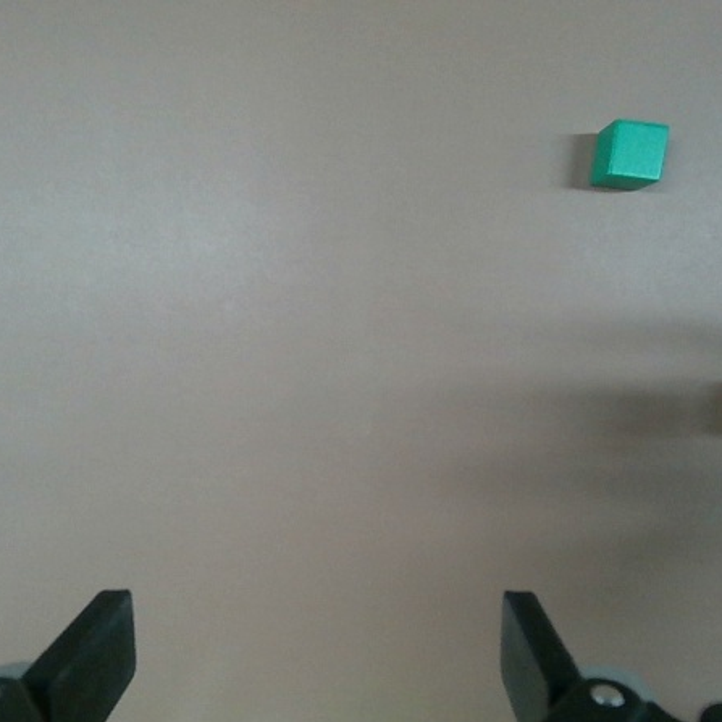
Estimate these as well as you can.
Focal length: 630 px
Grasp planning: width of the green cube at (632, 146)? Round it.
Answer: 2 inches
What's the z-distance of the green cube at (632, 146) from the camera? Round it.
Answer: 22 inches
